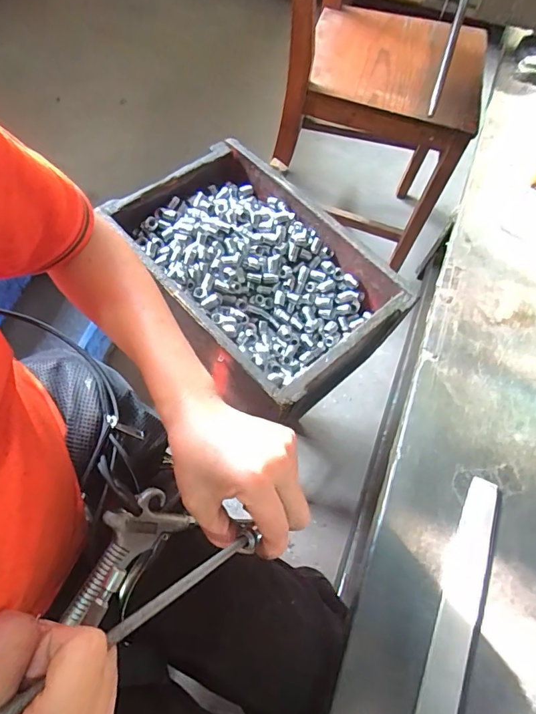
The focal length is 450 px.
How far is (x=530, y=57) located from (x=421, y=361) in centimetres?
57.4

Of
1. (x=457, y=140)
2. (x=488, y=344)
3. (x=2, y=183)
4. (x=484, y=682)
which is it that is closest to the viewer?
(x=2, y=183)

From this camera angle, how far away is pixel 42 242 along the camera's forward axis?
0.993ft

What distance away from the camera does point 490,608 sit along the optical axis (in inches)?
13.88

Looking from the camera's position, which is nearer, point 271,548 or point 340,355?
point 271,548

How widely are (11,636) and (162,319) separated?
226 mm

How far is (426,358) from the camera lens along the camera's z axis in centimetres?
46.1

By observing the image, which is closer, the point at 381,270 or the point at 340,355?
the point at 340,355

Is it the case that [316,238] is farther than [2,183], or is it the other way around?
[316,238]

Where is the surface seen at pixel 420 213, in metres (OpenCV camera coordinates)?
(0.333, -0.320, 1.053)

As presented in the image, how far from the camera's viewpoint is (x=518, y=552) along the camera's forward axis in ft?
1.232

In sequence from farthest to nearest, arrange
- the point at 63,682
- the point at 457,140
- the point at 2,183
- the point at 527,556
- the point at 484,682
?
1. the point at 457,140
2. the point at 527,556
3. the point at 484,682
4. the point at 2,183
5. the point at 63,682

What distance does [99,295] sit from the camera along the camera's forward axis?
348 millimetres

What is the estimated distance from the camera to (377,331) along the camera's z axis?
54.4 centimetres

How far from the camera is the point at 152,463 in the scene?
1.479ft

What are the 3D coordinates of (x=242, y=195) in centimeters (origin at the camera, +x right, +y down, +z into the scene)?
(-4.0, -23.4, 65.7)

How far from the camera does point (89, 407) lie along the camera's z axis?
43.3 centimetres

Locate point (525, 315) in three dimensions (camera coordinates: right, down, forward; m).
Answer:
(0.261, -0.042, 0.497)

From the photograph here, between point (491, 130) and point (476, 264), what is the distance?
27.0cm

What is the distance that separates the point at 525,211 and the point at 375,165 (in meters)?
1.102

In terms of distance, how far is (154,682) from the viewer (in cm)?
36.8

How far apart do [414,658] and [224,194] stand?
0.567 metres

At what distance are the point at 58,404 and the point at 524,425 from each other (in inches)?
17.30
